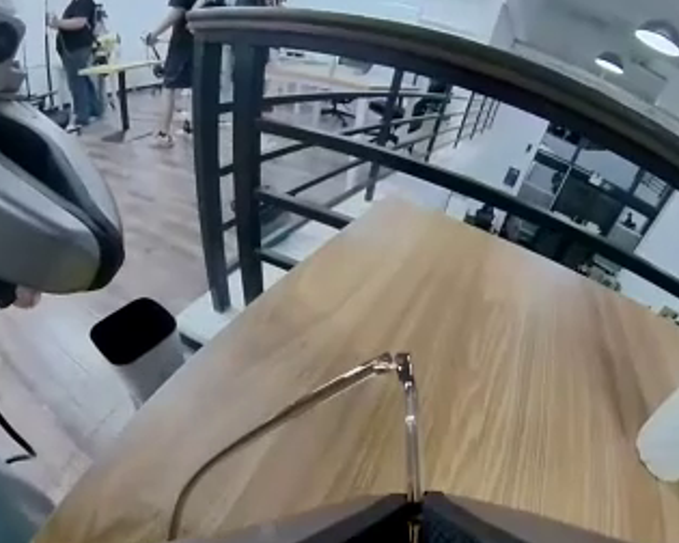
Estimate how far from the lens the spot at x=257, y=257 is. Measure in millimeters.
930
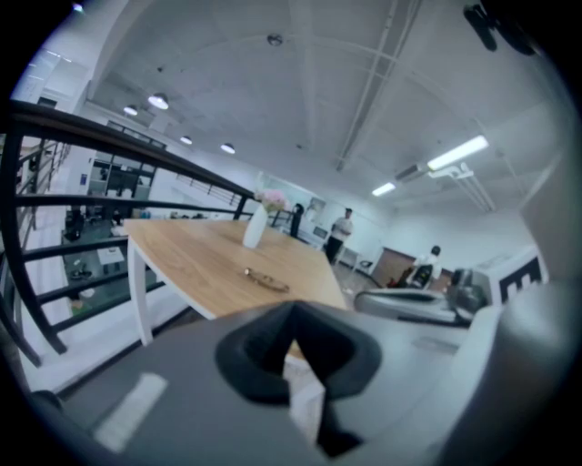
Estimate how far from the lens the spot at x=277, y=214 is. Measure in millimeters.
2488
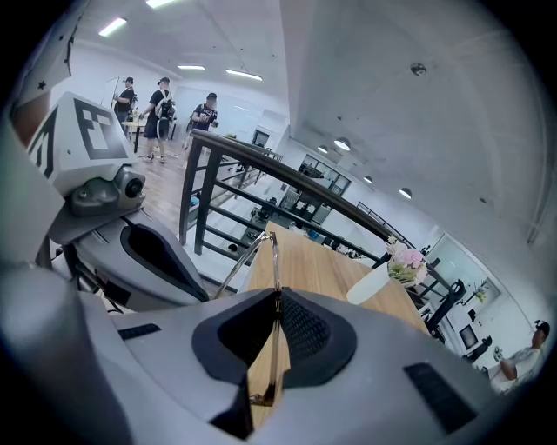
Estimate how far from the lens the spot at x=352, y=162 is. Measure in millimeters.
5239
